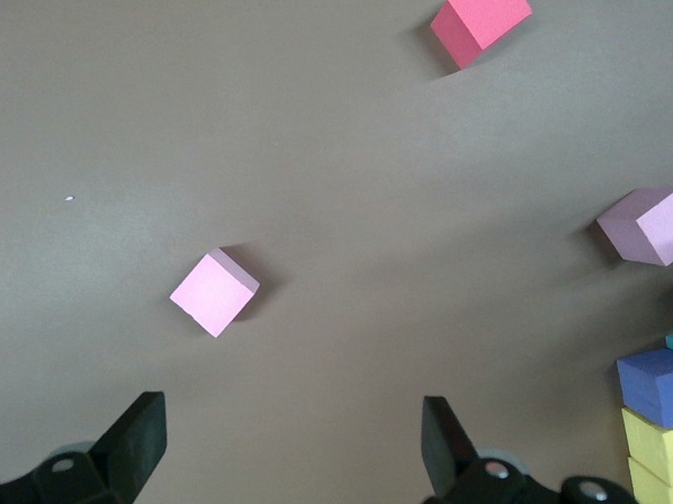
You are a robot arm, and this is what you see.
If you cut the picture in two and binned the half without the pink cube near (x=487, y=7), which half, left or right, did you bin? Return JSON.
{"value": "left"}
Which way should I push the pink block near (x=214, y=293) to get it farther from the pink cube near (x=487, y=7): left or right, from the camera's view? Return JSON.
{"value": "left"}
From the camera's view, to which side is the pink block near (x=214, y=293) displaced from the gripper, left or right? Return JSON.
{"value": "left"}
In standard image coordinates, where y grows downward, which of the pink block near (x=214, y=293) or the pink cube near (x=487, y=7) has the larger y value? Return JSON.
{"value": "the pink block"}
